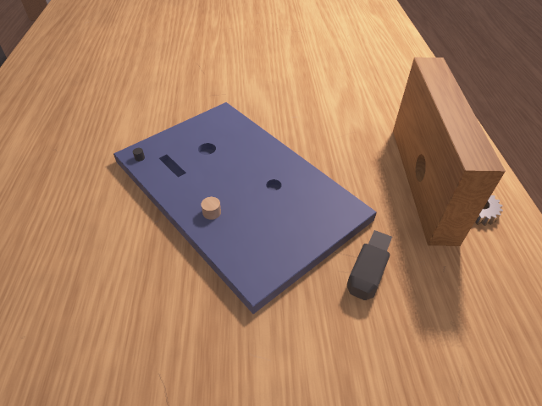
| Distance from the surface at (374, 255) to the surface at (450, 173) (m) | 0.077 |
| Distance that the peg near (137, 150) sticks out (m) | 0.008 |
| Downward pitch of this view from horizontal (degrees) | 48 |
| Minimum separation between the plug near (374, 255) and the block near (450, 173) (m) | 0.032 |
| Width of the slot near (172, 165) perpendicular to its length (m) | 0.009 |
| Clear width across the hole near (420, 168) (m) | 0.023 |
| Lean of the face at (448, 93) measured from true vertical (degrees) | 90 |
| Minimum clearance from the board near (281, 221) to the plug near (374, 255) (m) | 0.013 |
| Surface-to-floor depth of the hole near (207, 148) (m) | 0.007 |
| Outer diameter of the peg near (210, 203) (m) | 0.015 |
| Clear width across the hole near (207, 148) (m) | 0.017 |
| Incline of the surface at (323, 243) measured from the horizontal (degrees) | 0 |
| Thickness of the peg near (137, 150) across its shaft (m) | 0.009 |
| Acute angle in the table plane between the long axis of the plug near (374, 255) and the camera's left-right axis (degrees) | 63 |
